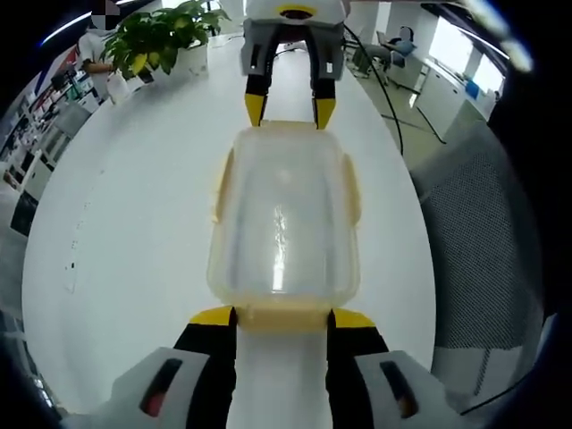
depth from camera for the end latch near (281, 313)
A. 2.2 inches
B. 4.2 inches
B.
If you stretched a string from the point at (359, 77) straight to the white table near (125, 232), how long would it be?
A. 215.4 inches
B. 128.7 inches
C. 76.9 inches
B.
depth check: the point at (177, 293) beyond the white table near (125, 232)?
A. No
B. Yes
A.
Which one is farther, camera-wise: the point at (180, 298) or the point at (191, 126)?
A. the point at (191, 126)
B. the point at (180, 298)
A.
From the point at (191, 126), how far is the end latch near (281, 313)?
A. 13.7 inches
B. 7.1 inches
A.
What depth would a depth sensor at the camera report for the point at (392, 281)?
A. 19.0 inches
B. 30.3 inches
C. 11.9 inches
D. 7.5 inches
D.
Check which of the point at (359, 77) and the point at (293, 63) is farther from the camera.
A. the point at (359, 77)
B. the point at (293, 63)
A.
